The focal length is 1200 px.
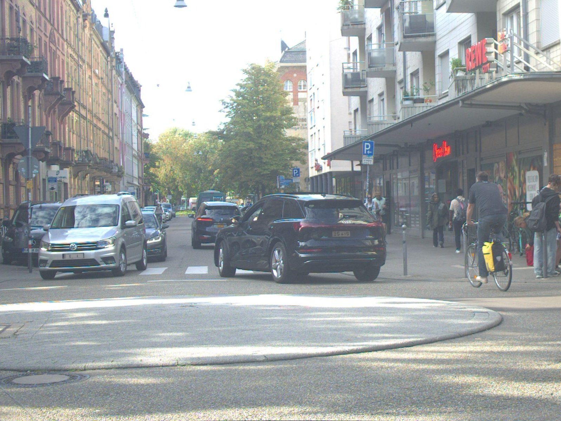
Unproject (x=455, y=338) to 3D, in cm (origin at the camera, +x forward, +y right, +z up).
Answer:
(1158, 169, -122)

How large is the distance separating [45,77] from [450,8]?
27243 mm

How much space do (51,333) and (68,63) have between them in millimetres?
60566

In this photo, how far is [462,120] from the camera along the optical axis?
32546 mm

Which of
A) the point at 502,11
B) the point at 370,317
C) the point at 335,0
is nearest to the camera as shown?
the point at 370,317

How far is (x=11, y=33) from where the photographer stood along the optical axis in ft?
170

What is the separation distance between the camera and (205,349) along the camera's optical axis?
1108 cm

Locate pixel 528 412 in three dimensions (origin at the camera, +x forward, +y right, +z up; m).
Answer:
(7.99, 1.65, -1.33)

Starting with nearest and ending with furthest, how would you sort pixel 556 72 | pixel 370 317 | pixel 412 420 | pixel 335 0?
pixel 412 420 → pixel 370 317 → pixel 556 72 → pixel 335 0

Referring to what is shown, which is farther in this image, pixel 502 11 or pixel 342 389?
pixel 502 11

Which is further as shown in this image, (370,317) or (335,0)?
(335,0)

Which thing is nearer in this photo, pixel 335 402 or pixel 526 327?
pixel 335 402

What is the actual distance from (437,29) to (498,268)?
67.7 ft

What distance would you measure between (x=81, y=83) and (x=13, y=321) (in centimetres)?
6664

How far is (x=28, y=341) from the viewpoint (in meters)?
12.0

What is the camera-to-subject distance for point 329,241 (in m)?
20.8

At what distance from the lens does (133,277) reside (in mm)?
24457

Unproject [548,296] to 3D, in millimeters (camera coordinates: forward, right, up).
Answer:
(17009, 3798, -1218)

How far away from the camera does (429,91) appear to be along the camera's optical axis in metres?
37.9

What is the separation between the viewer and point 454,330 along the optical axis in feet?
40.1

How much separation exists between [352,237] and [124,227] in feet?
22.4

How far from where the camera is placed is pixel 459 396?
8.65 meters

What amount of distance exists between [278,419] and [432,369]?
2.19m
